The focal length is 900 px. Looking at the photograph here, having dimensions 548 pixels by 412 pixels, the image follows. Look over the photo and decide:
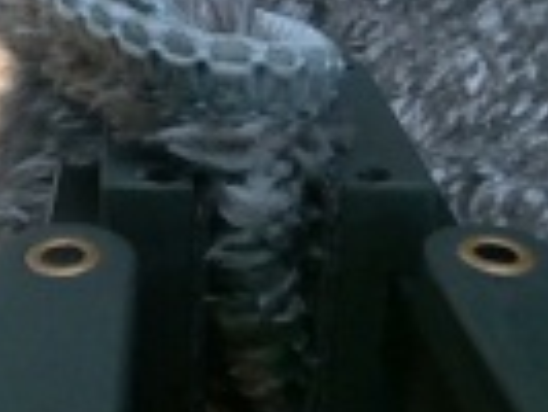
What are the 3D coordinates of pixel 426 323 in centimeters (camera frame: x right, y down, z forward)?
(1.2, 1.0, 7.7)

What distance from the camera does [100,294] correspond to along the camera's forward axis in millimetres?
72

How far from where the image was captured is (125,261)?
76 millimetres

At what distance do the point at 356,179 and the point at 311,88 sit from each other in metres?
0.013

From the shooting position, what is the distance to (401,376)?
87 millimetres

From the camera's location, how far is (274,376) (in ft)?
0.321

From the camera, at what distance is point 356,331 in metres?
0.090

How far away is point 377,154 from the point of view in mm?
91

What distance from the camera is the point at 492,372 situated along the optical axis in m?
0.066

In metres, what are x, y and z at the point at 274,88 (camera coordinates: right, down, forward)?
(0.000, -0.012, 0.092)

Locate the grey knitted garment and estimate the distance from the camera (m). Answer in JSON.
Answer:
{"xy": [290, 55], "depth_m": 0.092}

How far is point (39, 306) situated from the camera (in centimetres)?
6.9

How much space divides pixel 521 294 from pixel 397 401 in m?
0.020

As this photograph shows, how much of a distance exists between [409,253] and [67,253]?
0.032m

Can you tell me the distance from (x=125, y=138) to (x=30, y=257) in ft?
0.073
